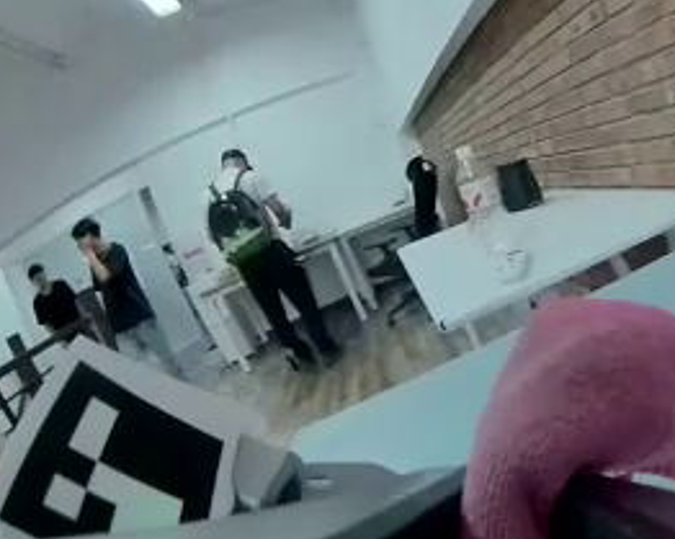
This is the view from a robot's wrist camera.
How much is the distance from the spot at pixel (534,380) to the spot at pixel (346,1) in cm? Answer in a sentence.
They're about 441 cm apart.
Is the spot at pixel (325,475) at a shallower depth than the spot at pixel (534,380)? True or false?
false
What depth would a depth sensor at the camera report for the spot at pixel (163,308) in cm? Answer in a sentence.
I'd estimate 439 cm.
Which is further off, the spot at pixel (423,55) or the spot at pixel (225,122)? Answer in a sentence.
I think the spot at pixel (225,122).
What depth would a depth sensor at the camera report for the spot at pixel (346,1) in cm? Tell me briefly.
Roughly 361 cm.
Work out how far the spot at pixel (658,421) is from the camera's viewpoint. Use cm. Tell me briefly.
Approximately 7 cm.
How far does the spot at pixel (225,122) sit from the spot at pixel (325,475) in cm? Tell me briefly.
About 424 cm.
